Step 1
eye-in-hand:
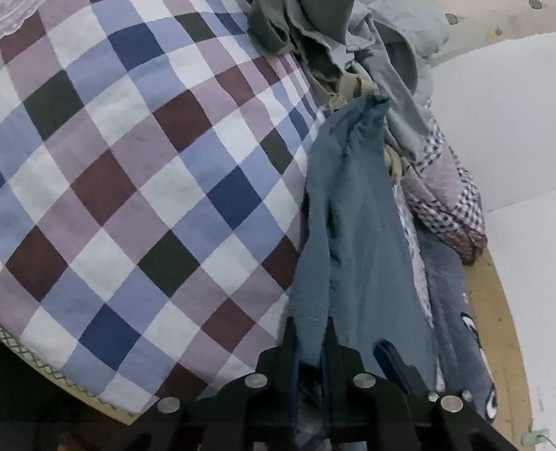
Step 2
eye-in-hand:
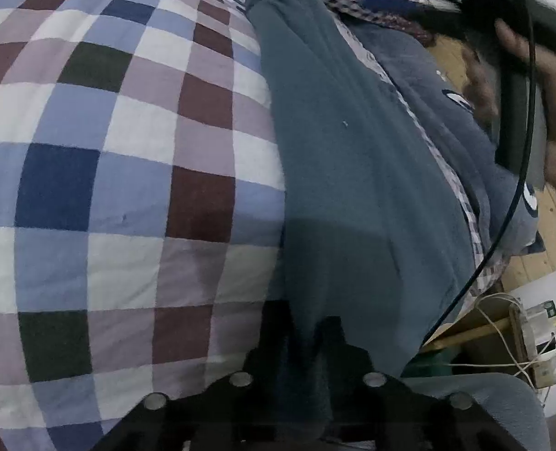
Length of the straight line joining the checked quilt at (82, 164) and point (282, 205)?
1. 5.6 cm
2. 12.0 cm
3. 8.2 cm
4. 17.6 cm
3
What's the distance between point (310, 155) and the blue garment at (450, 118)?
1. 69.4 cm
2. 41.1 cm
1
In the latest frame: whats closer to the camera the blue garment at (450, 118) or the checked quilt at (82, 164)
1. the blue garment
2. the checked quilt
2
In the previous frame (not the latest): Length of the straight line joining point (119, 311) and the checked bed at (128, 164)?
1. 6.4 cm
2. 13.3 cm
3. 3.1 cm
1
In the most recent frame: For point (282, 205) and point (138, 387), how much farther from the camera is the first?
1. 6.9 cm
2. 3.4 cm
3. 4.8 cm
3
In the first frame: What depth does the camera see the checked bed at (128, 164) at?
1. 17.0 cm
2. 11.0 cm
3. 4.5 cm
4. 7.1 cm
2
